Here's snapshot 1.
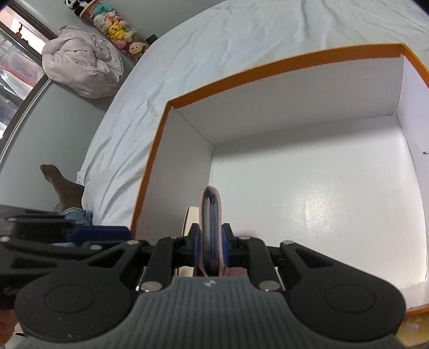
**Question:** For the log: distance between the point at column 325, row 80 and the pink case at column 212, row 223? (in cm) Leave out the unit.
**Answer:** 17.7

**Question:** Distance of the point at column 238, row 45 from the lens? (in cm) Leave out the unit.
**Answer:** 39.6

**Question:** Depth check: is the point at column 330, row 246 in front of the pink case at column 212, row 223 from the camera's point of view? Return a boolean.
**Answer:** False

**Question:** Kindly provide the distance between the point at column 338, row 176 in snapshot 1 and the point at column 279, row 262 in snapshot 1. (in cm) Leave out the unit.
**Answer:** 15.7

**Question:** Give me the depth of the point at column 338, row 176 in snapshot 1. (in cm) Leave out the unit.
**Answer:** 18.7

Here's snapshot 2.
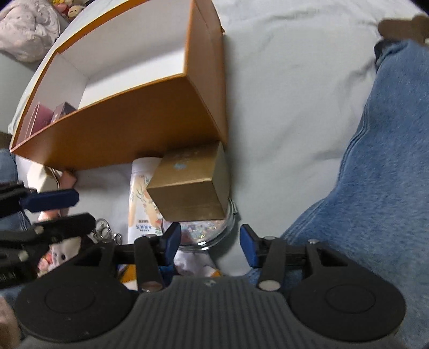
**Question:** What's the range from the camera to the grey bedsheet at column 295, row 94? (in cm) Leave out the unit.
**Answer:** 19.1

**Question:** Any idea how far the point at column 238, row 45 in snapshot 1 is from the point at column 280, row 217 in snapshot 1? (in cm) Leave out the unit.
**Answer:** 40.9

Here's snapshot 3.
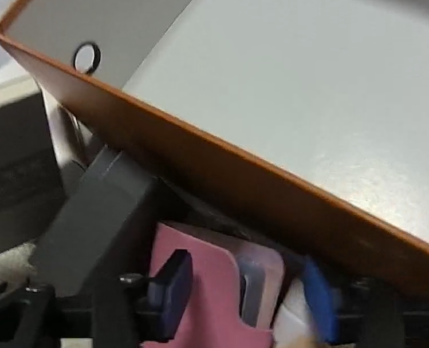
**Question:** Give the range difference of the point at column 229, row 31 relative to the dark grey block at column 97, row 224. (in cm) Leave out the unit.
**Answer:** 11.1

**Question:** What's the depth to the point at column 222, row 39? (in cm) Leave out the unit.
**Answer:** 29.4

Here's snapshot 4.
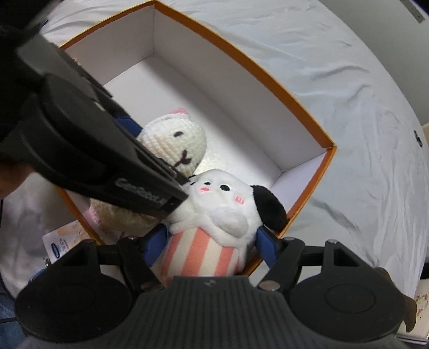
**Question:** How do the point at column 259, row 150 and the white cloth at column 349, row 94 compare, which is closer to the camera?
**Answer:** point at column 259, row 150

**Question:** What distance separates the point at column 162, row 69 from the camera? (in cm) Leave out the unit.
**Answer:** 28.5

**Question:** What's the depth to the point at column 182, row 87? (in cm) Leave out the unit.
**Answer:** 28.2

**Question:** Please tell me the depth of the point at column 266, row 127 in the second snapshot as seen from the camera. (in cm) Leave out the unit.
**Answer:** 19.2

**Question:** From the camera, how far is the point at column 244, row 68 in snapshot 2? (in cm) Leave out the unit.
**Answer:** 21.7

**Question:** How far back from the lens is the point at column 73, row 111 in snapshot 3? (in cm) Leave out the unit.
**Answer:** 23.9

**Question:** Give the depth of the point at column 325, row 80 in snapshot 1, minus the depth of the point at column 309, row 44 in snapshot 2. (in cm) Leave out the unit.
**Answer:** -3.8

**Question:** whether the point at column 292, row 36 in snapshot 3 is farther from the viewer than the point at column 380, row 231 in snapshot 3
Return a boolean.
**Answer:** True

